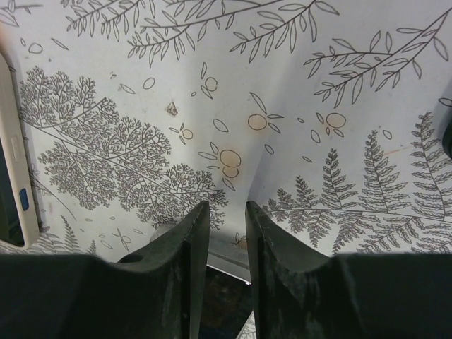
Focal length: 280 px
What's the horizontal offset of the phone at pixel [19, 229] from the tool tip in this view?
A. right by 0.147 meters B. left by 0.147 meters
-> B
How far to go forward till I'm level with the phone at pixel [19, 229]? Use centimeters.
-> 1.4 centimeters
